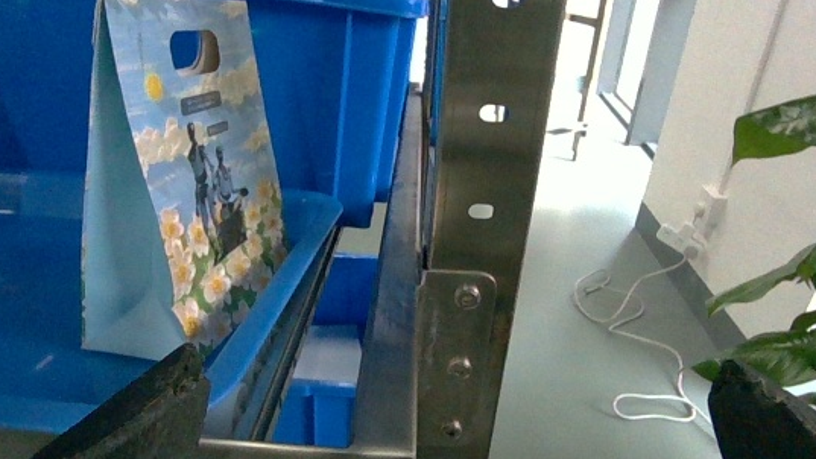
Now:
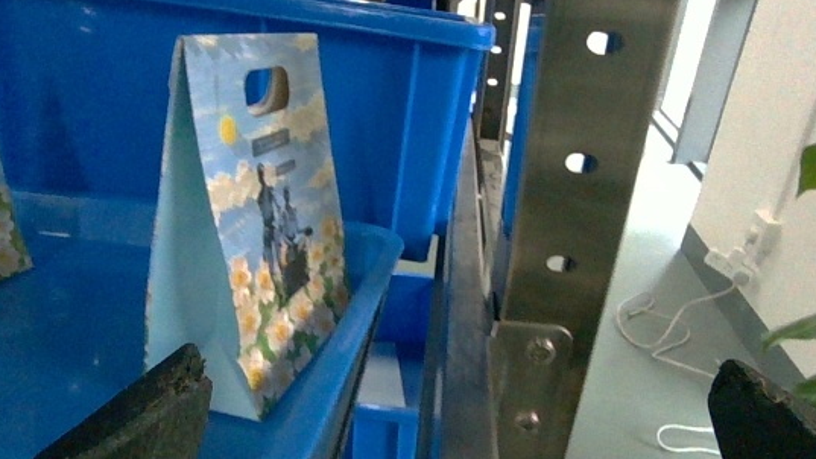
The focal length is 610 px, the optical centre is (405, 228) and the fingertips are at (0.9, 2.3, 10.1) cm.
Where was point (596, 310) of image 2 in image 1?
[518, 255]
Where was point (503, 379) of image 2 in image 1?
[434, 325]
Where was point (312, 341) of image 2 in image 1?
[250, 296]
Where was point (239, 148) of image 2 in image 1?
[167, 105]
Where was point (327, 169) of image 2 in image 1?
[262, 133]
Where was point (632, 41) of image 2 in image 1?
out of view
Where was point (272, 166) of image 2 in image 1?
[204, 126]
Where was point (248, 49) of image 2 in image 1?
[173, 10]
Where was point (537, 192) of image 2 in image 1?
[455, 141]
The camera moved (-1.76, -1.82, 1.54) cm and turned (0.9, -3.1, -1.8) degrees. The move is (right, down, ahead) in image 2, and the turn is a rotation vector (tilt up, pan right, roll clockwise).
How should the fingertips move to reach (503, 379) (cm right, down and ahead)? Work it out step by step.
Match in image 1: (434, 325)
Lens distortion: small
Corrected for the turn = (434, 325) rotated by (-0.9, 3.1, 1.8) degrees = (464, 337)
Disparity in y = 337 - 379 = -42 px
Pixels from centre = 337 - 228 = 109 px
Depth = (focal length * move down - pixels from centre * move ahead) / disparity = (610 * (-1.82) - 109 * 1.54) / (-42) = (-1110.2 - 167.86) / (-42) = -1278.06 / (-42) = 30.4 cm
Right of the camera = (x - centre x) * depth / focal length = (503 - 405) * 30.4 / 610 = 4.9 cm
Down from the camera = (y - centre y) * depth / focal length = (379 - 228) * 30.4 / 610 = 7.5 cm
From the fingertips = (right, down, depth) - fingertips = (4.9, 7.5, 30.4) - (0.9, 2.3, 10.1) = (4.0, 5.2, 20.3) cm
Between the fingers? no
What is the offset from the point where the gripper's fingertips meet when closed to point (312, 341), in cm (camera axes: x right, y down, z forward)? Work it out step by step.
Match in image 1: (250, 296)
Lens distortion: small
Corrected for the turn = (250, 296) rotated by (-0.9, 3.1, 1.8) degrees = (282, 300)
Disparity in y = 300 - 341 = -41 px
Pixels from centre = 300 - 228 = 72 px
Depth = (focal length * move down - pixels from centre * move ahead) / disparity = (610 * (-1.82) - 72 * 1.54) / (-41) = (-1110.2 - 110.88) / (-41) = -1221.08 / (-41) = 29.8 cm
Right of the camera = (x - centre x) * depth / focal length = (312 - 405) * 29.8 / 610 = -4.5 cm
Down from the camera = (y - centre y) * depth / focal length = (341 - 228) * 29.8 / 610 = 5.5 cm
From the fingertips = (right, down, depth) - fingertips = (-4.5, 5.5, 29.8) - (0.9, 2.3, 10.1) = (-5.4, 3.2, 19.7) cm
Between the fingers? no
